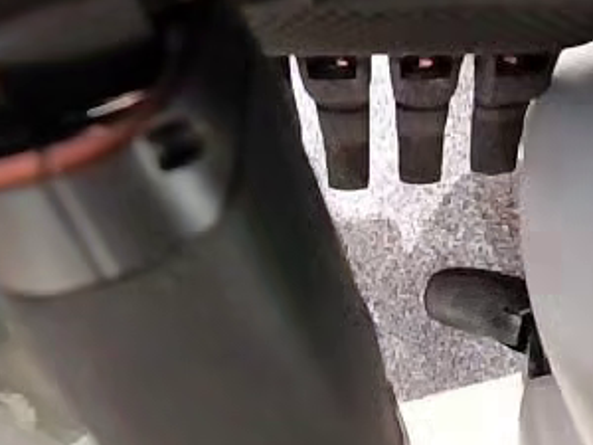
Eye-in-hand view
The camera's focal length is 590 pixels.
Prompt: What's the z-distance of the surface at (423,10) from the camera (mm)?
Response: 67 mm

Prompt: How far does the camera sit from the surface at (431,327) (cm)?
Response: 65.2 cm

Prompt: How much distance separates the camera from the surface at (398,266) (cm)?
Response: 64.5 cm

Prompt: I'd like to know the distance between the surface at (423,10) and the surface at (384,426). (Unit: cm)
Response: 6.1 cm

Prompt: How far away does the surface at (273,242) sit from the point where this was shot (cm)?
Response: 6.4 cm

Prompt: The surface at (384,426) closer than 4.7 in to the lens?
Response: Yes

